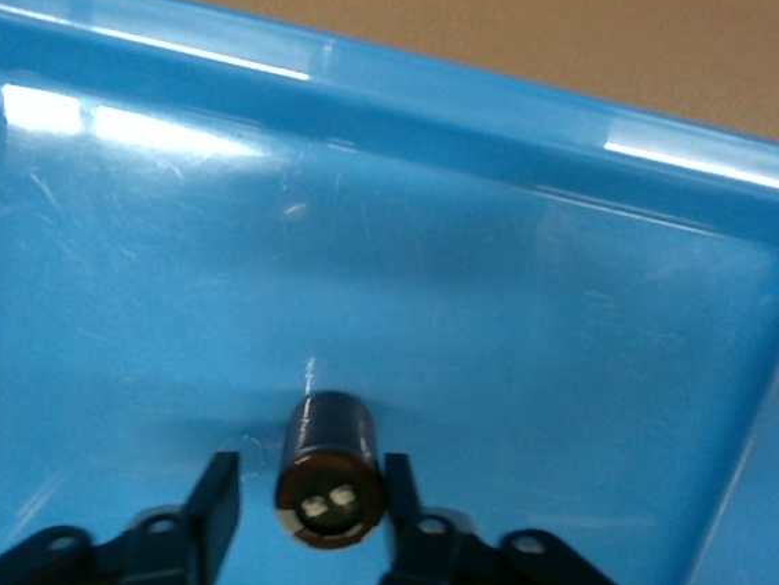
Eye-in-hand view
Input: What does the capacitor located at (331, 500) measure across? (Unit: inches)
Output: 1
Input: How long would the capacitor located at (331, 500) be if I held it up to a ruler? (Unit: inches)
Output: 2
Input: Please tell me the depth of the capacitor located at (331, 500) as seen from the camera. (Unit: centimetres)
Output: 14
